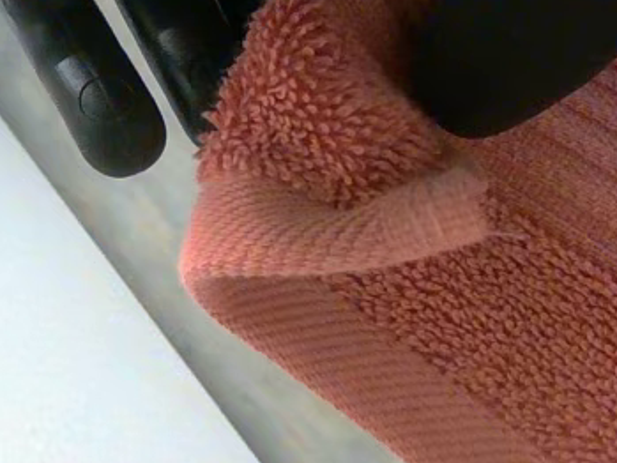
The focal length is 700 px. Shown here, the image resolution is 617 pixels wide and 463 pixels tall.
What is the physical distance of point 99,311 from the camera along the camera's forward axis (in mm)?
645

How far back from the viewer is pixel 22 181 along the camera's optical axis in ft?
2.481

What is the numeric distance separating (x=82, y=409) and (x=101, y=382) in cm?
4.3

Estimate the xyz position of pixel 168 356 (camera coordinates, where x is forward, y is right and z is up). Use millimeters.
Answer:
(671, -132, -116)

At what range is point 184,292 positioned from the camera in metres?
0.711

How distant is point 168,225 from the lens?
2.413 ft

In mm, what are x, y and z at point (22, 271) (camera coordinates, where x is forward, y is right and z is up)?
(611, -251, -34)

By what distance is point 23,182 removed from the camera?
0.755 m

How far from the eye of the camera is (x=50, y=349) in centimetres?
54.9

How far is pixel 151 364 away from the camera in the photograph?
0.636 meters

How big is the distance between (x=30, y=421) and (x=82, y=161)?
40.1 centimetres

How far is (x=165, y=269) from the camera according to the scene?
726mm

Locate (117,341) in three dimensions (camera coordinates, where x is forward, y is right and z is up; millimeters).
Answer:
(625, -169, -96)

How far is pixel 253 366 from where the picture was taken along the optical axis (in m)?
0.662

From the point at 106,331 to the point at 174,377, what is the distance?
74mm
